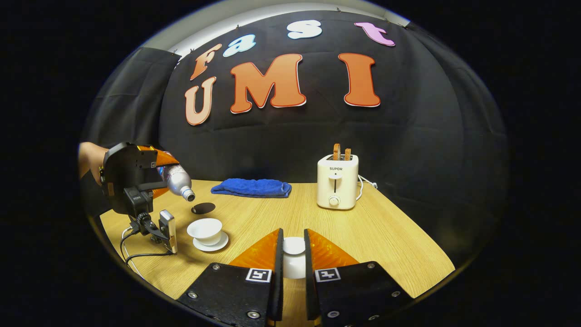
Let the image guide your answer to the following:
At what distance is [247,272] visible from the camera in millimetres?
63

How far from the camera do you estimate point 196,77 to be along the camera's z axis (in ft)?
2.063

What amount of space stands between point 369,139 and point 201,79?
102.5cm

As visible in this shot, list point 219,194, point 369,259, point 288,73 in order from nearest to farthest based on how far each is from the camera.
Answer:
point 369,259 → point 288,73 → point 219,194

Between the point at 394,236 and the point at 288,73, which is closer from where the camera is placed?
the point at 394,236

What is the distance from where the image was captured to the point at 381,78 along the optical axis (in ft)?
1.273

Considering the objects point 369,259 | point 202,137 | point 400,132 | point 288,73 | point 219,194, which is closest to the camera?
point 369,259

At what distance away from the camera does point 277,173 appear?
2.215 feet

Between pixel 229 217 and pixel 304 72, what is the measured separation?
66.8cm

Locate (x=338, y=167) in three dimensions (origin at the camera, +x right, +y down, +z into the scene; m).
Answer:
(0.122, 0.000, 0.366)

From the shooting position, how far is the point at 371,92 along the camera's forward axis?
428mm

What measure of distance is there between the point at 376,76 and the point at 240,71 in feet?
2.089

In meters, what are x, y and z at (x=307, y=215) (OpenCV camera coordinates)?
(0.045, 0.156, 0.399)

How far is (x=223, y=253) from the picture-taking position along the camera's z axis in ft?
0.746

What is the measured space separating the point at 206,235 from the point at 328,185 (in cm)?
33.4

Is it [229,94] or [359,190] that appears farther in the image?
[229,94]

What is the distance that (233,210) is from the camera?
44.4cm

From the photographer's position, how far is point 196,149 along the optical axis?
74.0 centimetres

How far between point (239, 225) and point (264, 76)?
0.674 metres

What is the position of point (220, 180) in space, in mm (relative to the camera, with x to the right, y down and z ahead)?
(-409, 85, 757)

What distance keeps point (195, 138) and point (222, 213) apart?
0.598 meters

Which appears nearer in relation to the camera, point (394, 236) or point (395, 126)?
point (394, 236)

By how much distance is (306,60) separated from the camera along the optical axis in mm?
456
